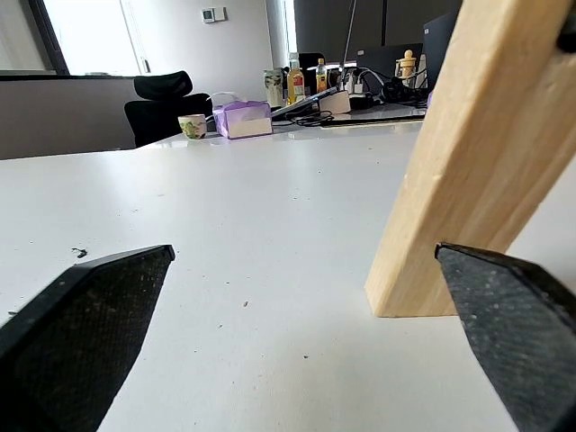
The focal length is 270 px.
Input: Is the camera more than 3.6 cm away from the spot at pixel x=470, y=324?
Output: Yes.
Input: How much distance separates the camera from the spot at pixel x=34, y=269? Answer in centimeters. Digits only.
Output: 17.2
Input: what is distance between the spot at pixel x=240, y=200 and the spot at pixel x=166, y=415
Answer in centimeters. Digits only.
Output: 18.9
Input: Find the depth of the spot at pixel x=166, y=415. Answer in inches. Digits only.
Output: 3.5
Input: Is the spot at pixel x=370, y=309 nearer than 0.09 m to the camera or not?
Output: No.
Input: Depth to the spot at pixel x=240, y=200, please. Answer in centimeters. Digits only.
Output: 25.4
